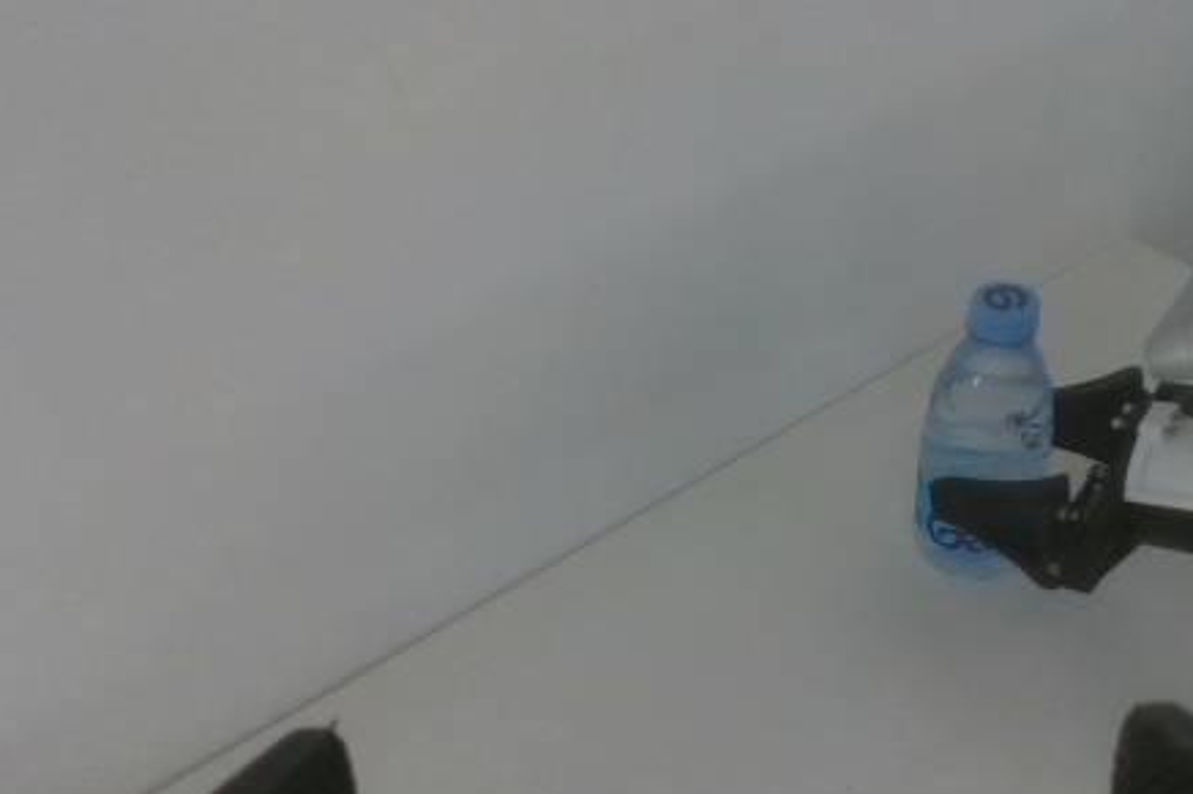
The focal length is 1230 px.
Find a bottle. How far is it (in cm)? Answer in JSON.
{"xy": [986, 418], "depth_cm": 57.9}
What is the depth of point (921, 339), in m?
0.82
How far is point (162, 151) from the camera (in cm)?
45.3
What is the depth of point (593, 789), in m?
0.63
